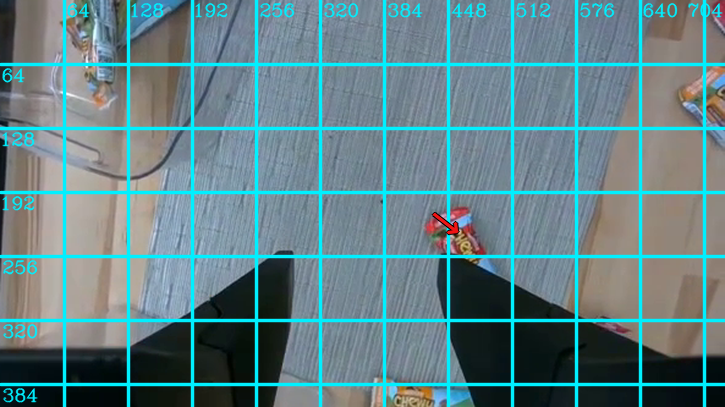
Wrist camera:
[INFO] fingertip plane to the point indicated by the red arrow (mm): 206
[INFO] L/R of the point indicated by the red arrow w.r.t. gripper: right
